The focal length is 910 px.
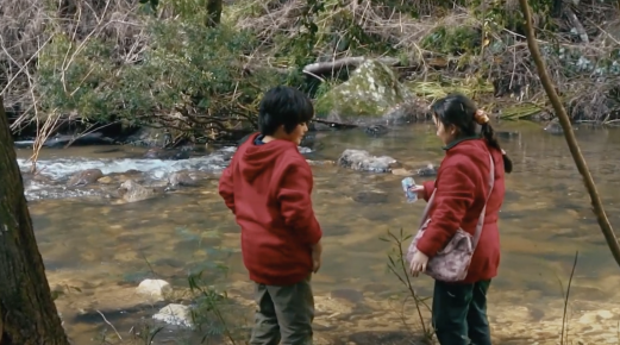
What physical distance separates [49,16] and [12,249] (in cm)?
1228

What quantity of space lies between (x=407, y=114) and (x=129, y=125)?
464 centimetres

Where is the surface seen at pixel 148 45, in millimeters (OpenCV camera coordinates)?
(-2184, -1712, 12505)

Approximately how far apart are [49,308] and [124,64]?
9.55 meters

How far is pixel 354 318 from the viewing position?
5922 millimetres

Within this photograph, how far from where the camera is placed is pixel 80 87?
11.8 metres

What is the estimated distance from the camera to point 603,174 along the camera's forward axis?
34.2ft

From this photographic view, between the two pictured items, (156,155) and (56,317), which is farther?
(156,155)

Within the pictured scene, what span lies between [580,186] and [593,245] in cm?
254

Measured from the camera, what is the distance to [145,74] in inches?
455

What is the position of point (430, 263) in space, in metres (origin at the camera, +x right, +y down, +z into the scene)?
(0.51, 0.39, 3.88)

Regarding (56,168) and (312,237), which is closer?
(312,237)

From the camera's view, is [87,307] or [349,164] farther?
[349,164]

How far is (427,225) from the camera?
3.89m

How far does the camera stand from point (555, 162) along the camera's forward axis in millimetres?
11294

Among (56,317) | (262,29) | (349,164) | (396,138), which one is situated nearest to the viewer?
(56,317)

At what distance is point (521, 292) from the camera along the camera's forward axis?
6.37 m

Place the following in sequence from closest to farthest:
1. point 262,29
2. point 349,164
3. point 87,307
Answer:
point 87,307 → point 349,164 → point 262,29

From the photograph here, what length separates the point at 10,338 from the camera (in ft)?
10.8

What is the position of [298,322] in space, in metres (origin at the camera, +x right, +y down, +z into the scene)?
(-0.05, 0.65, 3.93)

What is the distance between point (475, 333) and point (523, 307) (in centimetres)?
182

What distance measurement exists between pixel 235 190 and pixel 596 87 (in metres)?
11.7

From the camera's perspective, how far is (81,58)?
12.3 m
